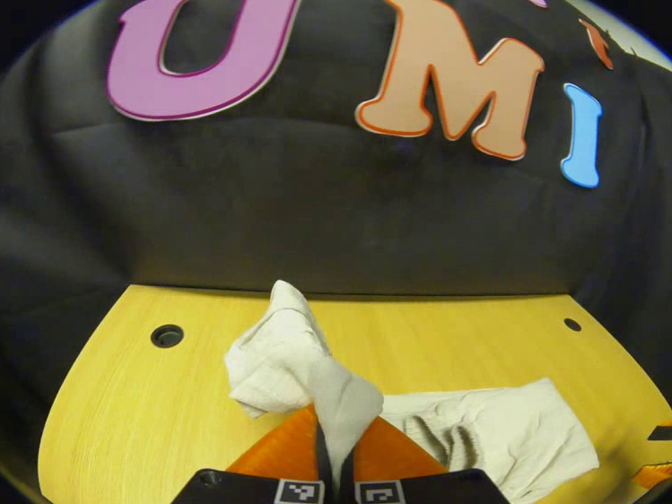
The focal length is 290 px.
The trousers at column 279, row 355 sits 6 inches from the camera.
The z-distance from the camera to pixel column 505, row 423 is 10 inches.
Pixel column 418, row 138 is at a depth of 15 inches.
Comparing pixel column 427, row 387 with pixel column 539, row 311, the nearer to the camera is pixel column 427, row 387.
